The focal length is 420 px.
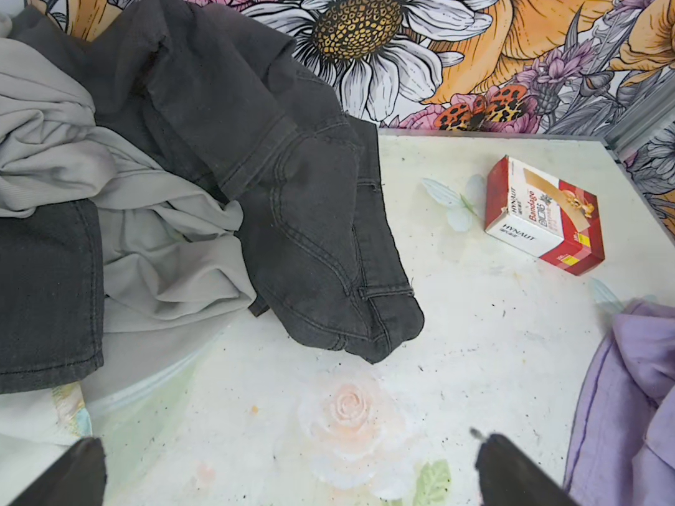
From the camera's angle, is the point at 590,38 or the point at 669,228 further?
the point at 669,228

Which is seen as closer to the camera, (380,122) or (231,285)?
(231,285)

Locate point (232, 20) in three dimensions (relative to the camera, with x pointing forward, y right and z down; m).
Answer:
(0.343, -0.091, -0.188)

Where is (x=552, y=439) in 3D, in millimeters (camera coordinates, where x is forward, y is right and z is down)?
(452, 210, 171)

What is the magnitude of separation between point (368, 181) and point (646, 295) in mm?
402

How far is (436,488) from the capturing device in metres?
0.389

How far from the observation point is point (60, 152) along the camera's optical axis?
0.903 feet

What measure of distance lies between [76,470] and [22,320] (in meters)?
0.253

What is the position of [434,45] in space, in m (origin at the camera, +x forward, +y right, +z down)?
(0.524, 0.119, -0.244)

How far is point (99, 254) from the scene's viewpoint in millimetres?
301

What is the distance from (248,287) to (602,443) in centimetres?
39.0

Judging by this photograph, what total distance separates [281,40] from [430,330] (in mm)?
309

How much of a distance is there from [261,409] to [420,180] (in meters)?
0.347

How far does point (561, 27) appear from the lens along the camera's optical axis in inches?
21.80

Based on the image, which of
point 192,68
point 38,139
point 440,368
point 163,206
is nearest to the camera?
point 38,139

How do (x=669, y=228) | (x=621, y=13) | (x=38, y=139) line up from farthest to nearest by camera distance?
(x=669, y=228) > (x=621, y=13) > (x=38, y=139)

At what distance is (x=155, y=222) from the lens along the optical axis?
38.1 centimetres

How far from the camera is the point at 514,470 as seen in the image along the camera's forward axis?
8.8cm

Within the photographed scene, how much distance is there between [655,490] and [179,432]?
1.430ft

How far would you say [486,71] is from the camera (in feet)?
1.925

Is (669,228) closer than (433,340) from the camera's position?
No

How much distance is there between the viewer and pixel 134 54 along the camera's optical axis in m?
0.300

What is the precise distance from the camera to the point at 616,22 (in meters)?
0.574
